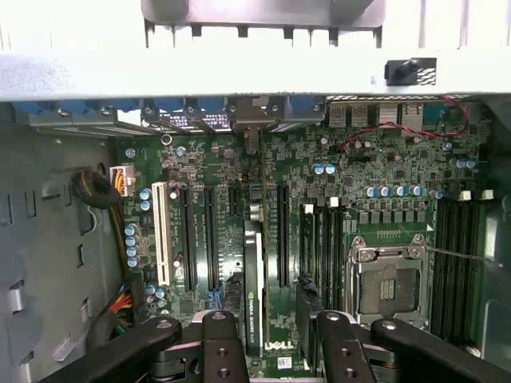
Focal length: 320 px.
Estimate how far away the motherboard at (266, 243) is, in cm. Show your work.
Physical span ≈ 27.4 cm
Opposite edges: (128, 257), (437, 228)
Span in the image = √((437 - 128)² + (257 - 228)²) = 310 px
Distance = focal length · physical span / span in the image = 320 · 27.4 / 310 = 28.3 cm
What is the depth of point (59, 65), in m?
0.11
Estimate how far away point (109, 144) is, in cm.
25.5
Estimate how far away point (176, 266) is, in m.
0.27
